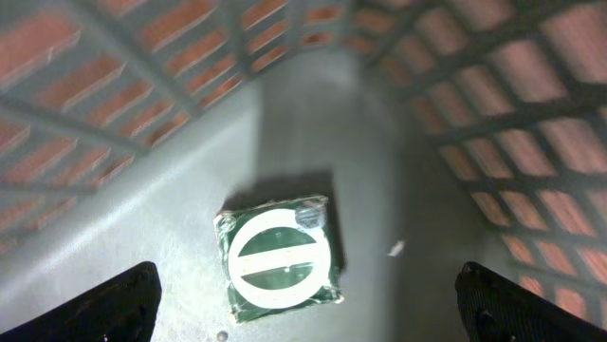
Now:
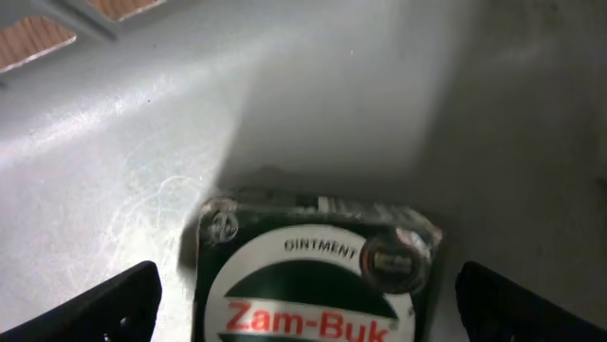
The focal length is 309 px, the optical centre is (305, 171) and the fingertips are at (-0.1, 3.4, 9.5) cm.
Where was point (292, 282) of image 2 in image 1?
[267, 241]
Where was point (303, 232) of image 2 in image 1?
[265, 215]
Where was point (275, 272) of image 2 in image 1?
[258, 238]
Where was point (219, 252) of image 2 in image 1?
[228, 236]
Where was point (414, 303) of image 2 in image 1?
[324, 231]
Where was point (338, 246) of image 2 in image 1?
[282, 217]
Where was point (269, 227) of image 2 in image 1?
[249, 218]
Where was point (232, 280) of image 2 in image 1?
[239, 248]
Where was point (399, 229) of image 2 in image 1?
[306, 201]
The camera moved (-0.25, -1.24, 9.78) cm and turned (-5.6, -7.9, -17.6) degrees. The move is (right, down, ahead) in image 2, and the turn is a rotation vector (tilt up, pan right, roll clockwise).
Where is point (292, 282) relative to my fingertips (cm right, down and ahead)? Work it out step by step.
Same point in image 1: (267, 241)
Lens distortion: small
Without the rotation = (267, 241) rotated by (5.6, 7.9, 17.6) degrees = (295, 202)
Disparity in y = 202 - 282 = -80 px
Pixels from centre = 202 - 171 = 31 px
Depth = (focal length * move down - pixels from centre * move ahead) / disparity = (309 * (-1.24) - 31 * 9.78) / (-80) = (-383.16 - 303.18) / (-80) = -686.34 / (-80) = 8.6 cm
Right of the camera = (x - centre x) * depth / focal length = (292 - 305) * 8.6 / 309 = -0.4 cm
Down from the camera = (y - centre y) * depth / focal length = (282 - 171) * 8.6 / 309 = 3.1 cm
From the fingertips = (right, down, depth) - fingertips = (-0.4, 3.1, 8.6) - (-0.1, 3.4, 9.5) = (-0.3, -0.3, -0.9) cm
If I closed now, would that point be between the fingertips? yes
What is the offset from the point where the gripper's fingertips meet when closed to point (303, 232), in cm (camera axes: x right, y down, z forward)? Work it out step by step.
Same point in image 1: (265, 215)
Lens distortion: small
Without the rotation = (265, 215) rotated by (5.6, 7.9, 17.6) degrees = (301, 177)
Disparity in y = 177 - 232 = -55 px
Pixels from centre = 177 - 171 = 6 px
Depth = (focal length * move down - pixels from centre * move ahead) / disparity = (309 * (-1.24) - 6 * 9.78) / (-55) = (-383.16 - 58.68) / (-55) = -441.84 / (-55) = 8.0 cm
Right of the camera = (x - centre x) * depth / focal length = (303 - 305) * 8.0 / 309 = -0.1 cm
Down from the camera = (y - centre y) * depth / focal length = (232 - 171) * 8.0 / 309 = 1.6 cm
From the fingertips = (right, down, depth) - fingertips = (-0.1, 1.6, 8.0) - (-0.1, 3.4, 9.5) = (0.0, -1.8, -1.5) cm
If I closed now, would that point be between the fingertips? no
